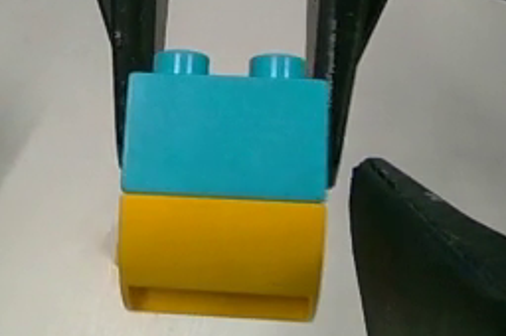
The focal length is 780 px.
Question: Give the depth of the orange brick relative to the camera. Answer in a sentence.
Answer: The camera is 0.116 meters from the orange brick.

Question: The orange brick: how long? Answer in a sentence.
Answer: I'd put the orange brick at 0.031 meters.

